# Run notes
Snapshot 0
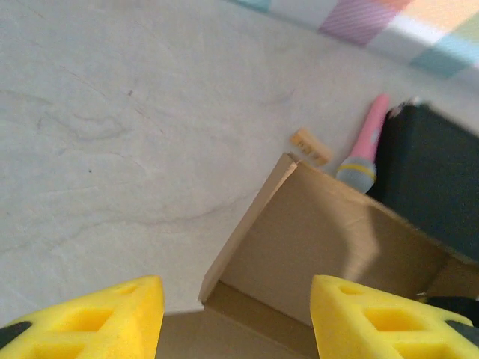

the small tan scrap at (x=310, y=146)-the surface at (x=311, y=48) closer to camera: the small tan scrap at (x=310, y=146)
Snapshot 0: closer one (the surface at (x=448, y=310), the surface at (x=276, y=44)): the surface at (x=448, y=310)
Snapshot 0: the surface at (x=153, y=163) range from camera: 38 cm
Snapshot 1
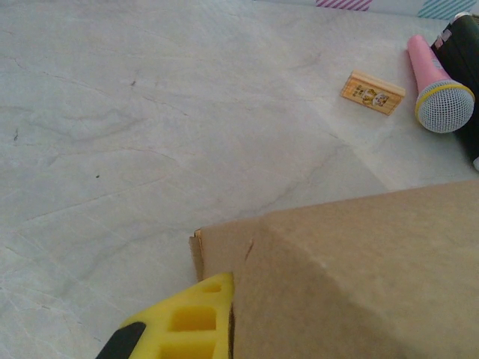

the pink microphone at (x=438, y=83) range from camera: 30 cm
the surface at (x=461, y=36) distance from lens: 34 cm
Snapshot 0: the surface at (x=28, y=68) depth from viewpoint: 36 cm
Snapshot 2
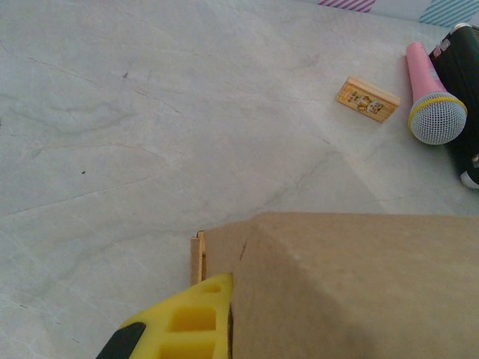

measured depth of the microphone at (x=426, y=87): 33 cm
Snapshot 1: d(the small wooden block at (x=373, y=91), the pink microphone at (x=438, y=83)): 6 cm
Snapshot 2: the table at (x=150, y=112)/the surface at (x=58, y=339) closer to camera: the surface at (x=58, y=339)
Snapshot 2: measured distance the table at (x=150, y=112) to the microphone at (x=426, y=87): 30 cm
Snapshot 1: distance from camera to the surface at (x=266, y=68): 34 cm
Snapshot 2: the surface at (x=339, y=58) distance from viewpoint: 37 cm
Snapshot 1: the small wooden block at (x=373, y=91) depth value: 32 cm
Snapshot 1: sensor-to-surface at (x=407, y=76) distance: 38 cm
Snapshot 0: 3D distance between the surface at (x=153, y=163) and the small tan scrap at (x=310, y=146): 21 cm
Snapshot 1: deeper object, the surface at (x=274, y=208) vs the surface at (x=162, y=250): the surface at (x=274, y=208)
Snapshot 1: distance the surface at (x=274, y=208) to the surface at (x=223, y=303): 18 cm
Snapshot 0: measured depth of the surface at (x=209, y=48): 42 cm
